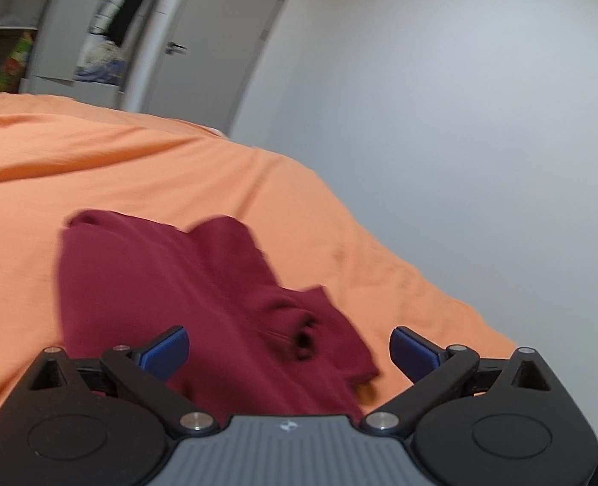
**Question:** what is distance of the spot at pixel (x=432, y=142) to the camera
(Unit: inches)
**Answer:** About 60.0 inches.

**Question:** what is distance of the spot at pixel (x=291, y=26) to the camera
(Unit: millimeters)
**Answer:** About 2524 millimeters.

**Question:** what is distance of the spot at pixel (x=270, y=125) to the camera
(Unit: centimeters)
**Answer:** About 304.9 centimeters.

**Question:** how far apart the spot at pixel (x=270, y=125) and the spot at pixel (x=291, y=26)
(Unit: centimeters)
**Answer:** About 104.5 centimeters.

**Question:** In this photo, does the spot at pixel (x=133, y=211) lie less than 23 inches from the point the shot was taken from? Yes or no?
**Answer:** Yes.

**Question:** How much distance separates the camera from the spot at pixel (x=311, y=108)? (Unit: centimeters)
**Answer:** About 248.1 centimeters.

